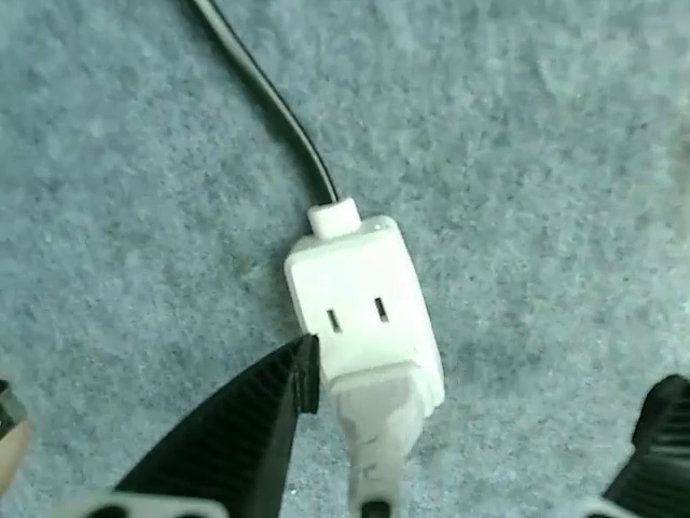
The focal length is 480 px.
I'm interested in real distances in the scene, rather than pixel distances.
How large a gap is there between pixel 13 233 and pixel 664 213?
0.173 meters

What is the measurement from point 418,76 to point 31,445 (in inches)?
7.07

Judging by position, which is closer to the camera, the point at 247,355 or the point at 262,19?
the point at 262,19

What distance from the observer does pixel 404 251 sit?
0.119 m

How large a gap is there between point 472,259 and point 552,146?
34 millimetres

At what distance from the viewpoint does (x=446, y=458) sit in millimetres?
156

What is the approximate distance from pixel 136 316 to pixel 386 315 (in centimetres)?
7.7

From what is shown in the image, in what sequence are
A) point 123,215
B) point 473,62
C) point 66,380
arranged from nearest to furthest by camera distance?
point 473,62 → point 123,215 → point 66,380

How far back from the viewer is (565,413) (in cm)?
14.4

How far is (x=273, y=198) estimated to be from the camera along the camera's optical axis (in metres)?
0.127

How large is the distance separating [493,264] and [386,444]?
0.053m

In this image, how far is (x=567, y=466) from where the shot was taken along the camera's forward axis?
152 mm

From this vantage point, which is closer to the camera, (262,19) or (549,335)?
(262,19)

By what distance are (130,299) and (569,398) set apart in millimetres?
132

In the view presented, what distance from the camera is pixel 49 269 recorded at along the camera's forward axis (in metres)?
0.142

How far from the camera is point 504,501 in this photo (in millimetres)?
161

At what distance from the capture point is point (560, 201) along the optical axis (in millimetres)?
120

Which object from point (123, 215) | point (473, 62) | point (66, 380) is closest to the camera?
point (473, 62)

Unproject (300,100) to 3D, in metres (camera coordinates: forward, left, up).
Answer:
(0.117, 0.014, 0.038)

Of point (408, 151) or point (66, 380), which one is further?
point (66, 380)

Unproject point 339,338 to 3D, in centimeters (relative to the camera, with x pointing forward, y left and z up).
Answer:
(12.5, 0.5, -2.0)

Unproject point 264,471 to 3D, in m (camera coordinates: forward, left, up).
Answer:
(0.086, 0.016, -0.037)

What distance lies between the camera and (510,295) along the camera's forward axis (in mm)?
131
